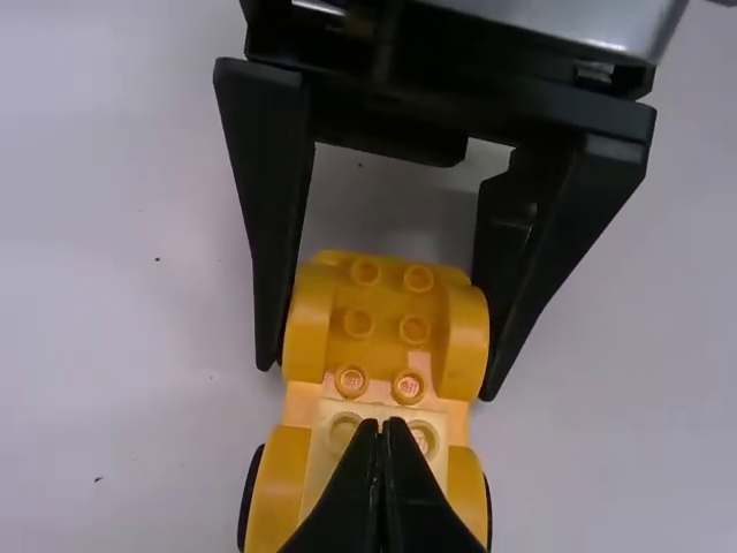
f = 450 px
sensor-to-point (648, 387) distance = 0.154 m
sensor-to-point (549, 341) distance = 0.157 m
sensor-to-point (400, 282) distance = 0.132 m
